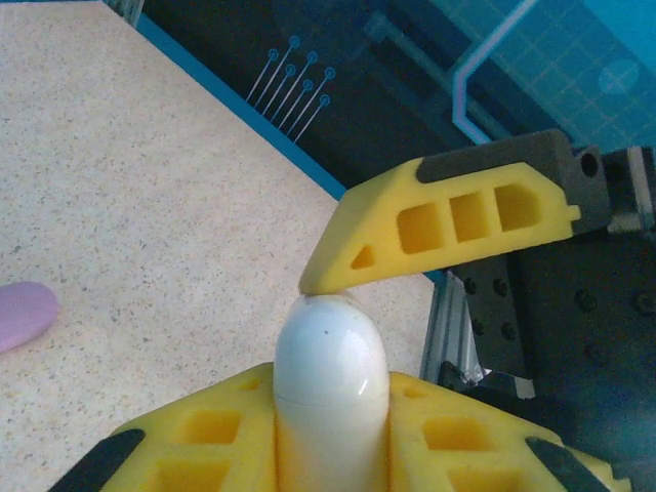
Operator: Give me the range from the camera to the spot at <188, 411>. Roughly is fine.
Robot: ~3 in
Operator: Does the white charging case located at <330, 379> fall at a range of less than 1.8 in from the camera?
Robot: no
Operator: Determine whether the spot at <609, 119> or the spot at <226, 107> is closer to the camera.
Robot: the spot at <609, 119>
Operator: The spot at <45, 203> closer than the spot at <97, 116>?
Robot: yes
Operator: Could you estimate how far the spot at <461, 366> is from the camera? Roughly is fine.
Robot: ~23 in
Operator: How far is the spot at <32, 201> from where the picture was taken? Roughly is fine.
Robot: ~14 in
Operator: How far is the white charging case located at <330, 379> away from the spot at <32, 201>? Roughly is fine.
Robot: ~16 in
